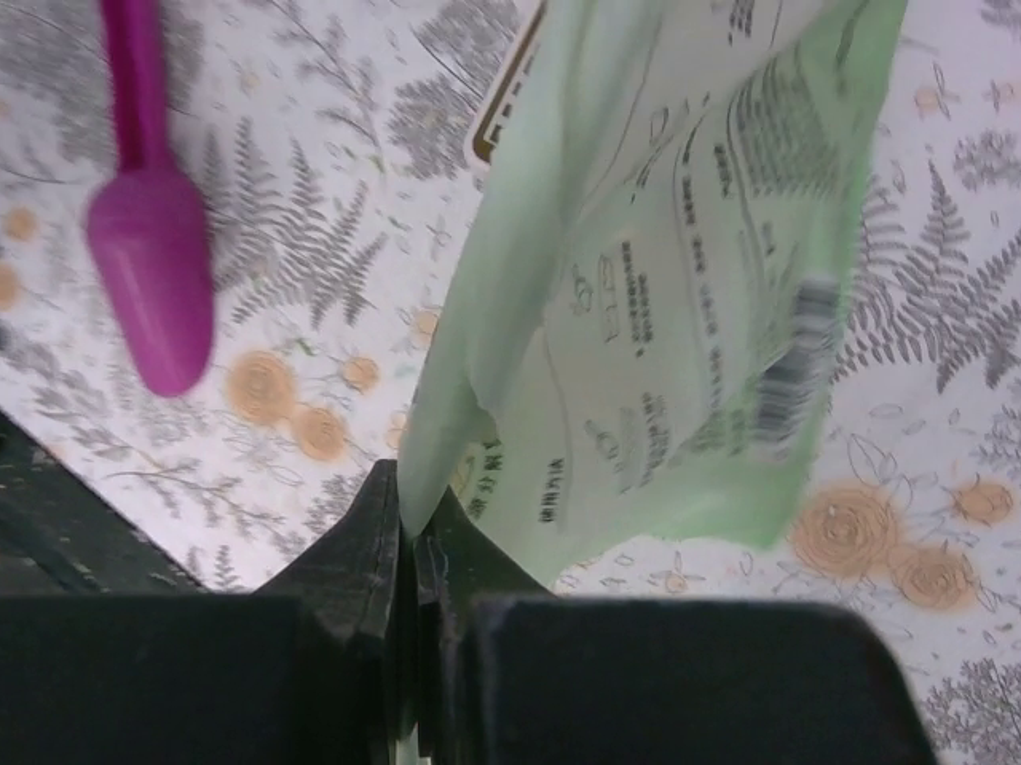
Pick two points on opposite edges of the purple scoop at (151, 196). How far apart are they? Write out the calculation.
Real size ~ 5.0 cm
Endpoints: (91, 203), (196, 192)
Size in pixels = sqrt((196 - 91)**2 + (203 - 192)**2) = 106 px
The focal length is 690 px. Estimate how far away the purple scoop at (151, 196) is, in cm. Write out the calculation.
Distance from the camera = focal length * real size / size in pixels = 690 * 5.0 / 106 = 32.5 cm
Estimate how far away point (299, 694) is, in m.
0.04
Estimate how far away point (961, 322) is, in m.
0.29
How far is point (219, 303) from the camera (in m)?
0.37
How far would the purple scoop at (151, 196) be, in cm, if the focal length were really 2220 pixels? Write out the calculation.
Distance from the camera = focal length * real size / size in pixels = 2220 * 5.0 / 106 = 104.7 cm
